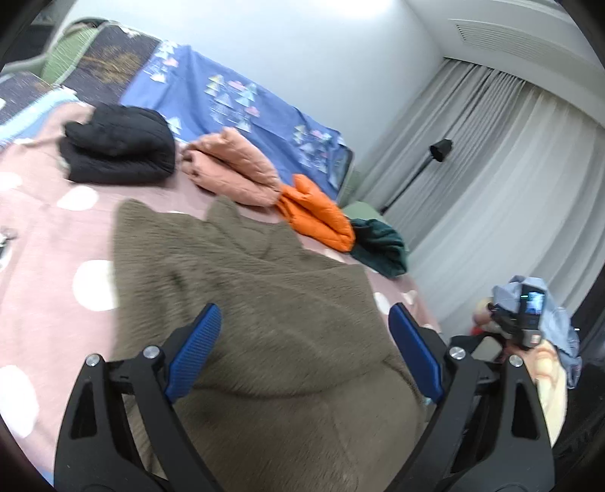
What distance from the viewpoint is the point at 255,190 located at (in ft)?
1.735

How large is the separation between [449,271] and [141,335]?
1.446 m

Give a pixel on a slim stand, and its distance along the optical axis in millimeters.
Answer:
(439, 148), 1186 millimeters

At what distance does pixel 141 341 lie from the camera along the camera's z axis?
0.140 metres

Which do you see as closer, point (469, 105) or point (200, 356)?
point (200, 356)

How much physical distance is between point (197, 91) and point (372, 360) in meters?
1.289

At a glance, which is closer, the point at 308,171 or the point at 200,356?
the point at 200,356

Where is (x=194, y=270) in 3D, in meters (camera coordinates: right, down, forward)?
(-0.094, 0.024, 0.184)

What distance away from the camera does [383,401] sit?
277 millimetres

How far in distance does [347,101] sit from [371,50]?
19.78 inches

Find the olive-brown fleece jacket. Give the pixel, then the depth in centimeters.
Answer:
[265, 322], 22.5 centimeters

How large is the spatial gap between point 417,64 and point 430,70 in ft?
0.624

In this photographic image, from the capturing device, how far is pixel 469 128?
1.201 meters

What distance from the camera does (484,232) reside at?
3.468ft

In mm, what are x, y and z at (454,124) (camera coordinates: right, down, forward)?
(1127, -884, 1297)

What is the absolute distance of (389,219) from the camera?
63.97 inches

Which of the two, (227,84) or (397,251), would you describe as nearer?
(397,251)

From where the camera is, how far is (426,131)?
4.869 feet

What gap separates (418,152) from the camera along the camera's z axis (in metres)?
1.518
